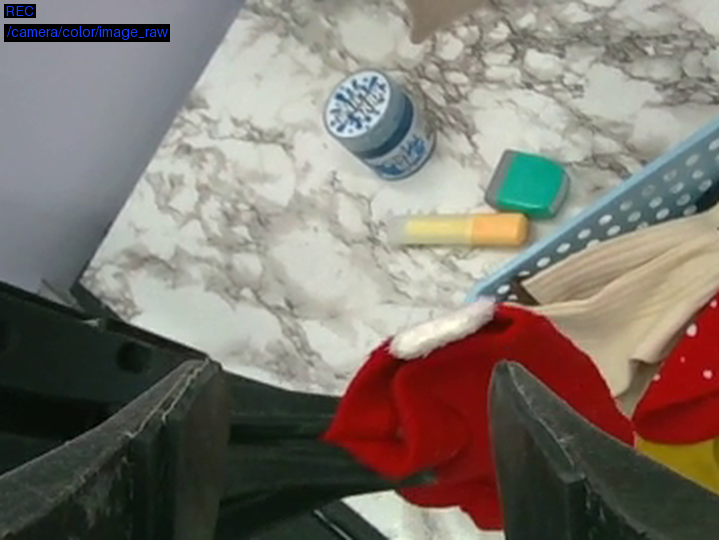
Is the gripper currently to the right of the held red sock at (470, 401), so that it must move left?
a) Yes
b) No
b
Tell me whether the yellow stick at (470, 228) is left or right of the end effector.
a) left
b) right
b
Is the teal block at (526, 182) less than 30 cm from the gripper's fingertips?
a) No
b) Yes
a
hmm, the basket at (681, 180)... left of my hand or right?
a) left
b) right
b
